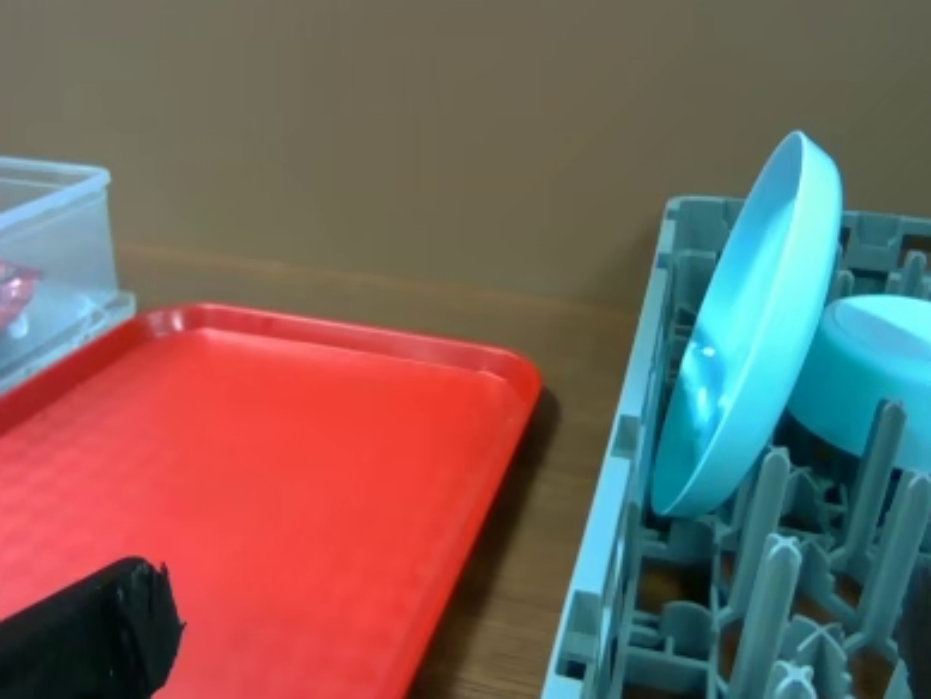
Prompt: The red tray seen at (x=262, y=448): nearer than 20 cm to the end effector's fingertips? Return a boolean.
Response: false

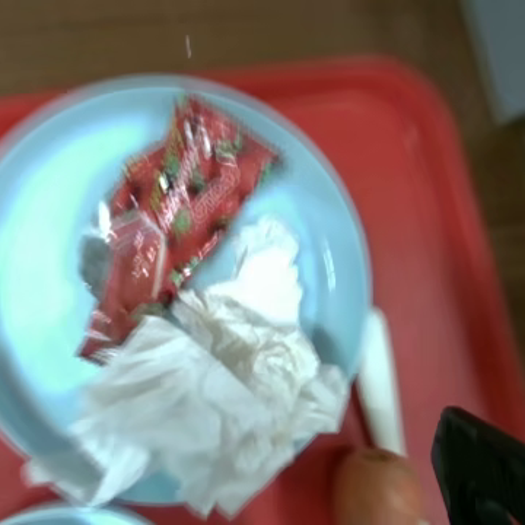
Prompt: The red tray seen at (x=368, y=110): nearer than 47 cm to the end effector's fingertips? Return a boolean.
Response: true

